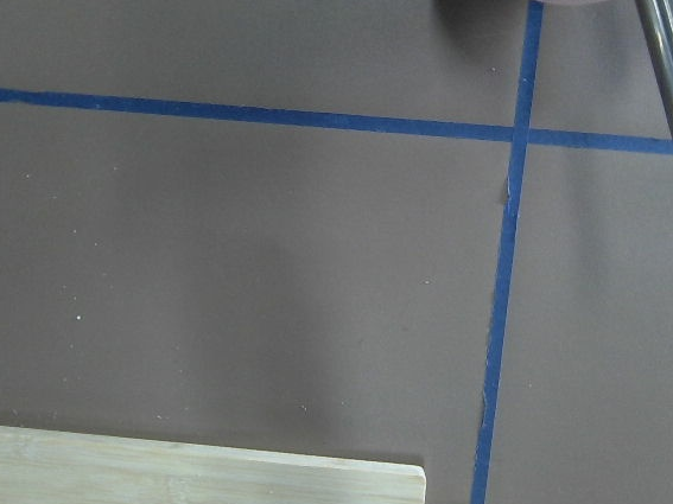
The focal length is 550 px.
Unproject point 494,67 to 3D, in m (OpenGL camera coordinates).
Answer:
(0.105, 0.123, -0.366)

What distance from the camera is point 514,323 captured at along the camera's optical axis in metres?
0.380

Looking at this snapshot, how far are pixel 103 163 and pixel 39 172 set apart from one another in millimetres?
47

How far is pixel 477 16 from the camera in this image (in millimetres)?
363

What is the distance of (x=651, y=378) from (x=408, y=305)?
174mm

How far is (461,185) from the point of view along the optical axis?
373 millimetres

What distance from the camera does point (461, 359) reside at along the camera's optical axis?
0.384 meters

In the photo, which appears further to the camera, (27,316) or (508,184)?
(27,316)

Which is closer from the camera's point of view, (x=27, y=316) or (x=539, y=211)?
(x=539, y=211)

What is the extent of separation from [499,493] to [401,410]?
0.092 m

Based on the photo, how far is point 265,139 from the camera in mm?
377

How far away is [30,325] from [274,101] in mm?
240

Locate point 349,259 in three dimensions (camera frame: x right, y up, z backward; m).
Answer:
(0.009, -0.005, -0.382)

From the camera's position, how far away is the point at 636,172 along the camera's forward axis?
0.367m

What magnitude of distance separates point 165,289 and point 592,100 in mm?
319

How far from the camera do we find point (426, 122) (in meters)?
0.370

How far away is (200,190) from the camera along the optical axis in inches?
15.06

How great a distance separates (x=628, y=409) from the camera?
1.251ft

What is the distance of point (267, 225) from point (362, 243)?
0.221 feet

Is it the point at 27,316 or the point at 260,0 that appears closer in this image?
the point at 260,0

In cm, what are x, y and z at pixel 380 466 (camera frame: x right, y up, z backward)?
(3.1, -15.1, -38.4)
